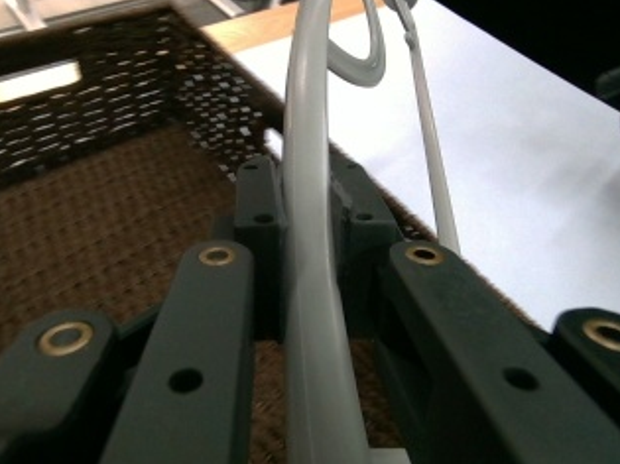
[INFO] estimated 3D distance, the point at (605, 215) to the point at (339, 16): 44.6 cm
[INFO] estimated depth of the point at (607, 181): 52.9 cm
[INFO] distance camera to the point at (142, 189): 37.1 cm
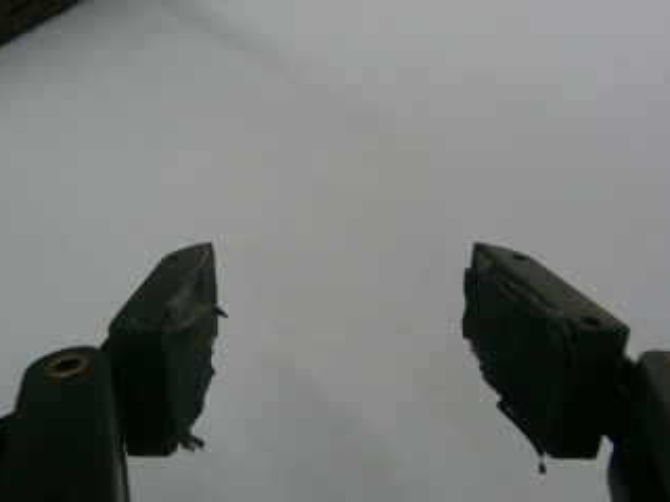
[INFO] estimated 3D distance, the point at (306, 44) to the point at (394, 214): 13.7 cm
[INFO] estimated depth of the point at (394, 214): 22.8 cm
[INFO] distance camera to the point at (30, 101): 26.1 cm
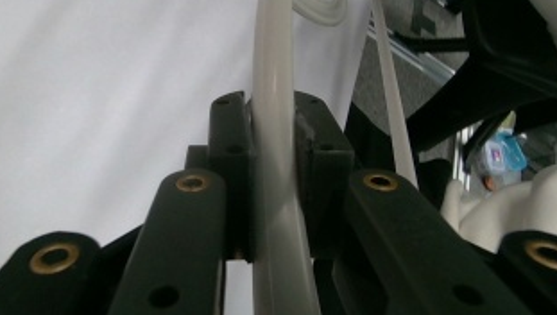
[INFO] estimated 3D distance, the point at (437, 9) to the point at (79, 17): 143.6 cm
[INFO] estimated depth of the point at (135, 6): 27.8 cm
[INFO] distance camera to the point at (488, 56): 37.7 cm
